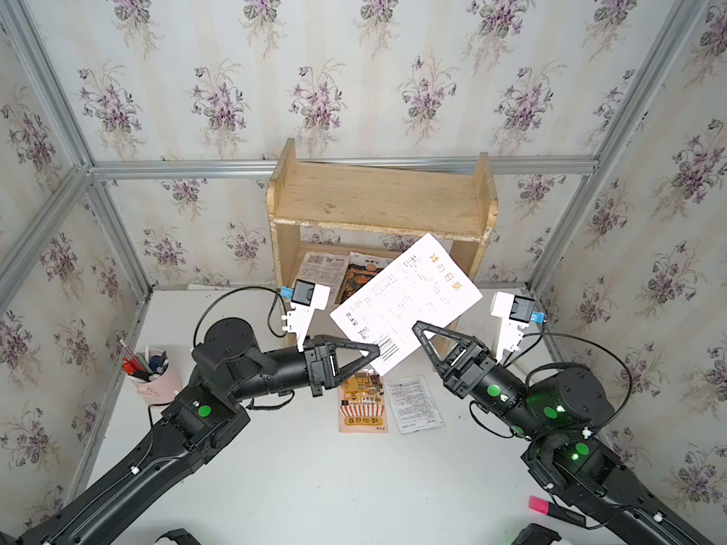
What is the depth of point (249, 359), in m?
0.47
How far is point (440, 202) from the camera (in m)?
0.79
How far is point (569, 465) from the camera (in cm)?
48.2
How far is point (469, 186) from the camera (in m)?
0.82
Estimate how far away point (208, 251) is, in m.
1.17
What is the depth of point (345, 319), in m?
0.55
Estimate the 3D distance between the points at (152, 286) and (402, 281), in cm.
96.1
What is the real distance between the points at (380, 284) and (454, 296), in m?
0.10
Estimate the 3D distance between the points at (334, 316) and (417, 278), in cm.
12.2
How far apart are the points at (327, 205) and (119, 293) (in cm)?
70.1
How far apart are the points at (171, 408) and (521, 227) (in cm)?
103.4
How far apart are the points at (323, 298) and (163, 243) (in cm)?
79.0
